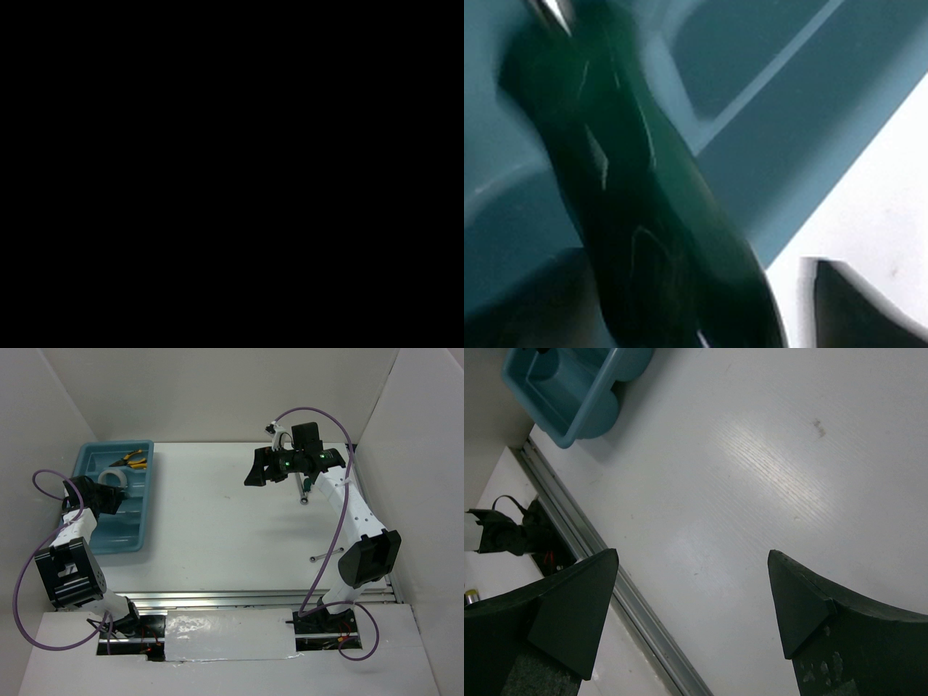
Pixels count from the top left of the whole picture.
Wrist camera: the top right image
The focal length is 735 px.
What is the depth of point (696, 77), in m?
0.274
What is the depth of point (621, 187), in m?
0.129
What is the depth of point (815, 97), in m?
0.263
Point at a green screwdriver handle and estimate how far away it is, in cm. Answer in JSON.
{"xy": [664, 274], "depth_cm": 12.8}
